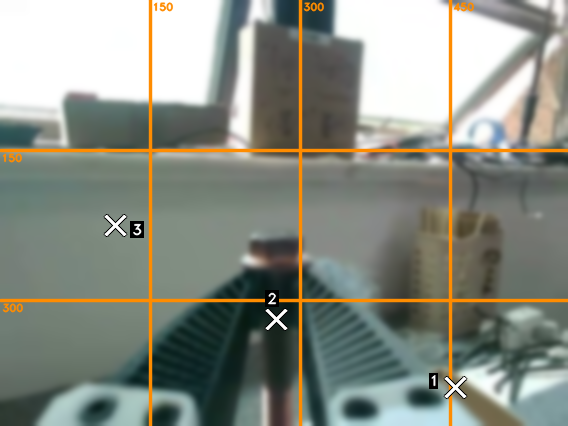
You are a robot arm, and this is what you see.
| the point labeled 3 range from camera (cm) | 45.2 |
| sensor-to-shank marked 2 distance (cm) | 11.8 |
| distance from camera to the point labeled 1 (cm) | 40.6 |
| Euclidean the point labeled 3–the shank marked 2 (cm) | 38.3 |
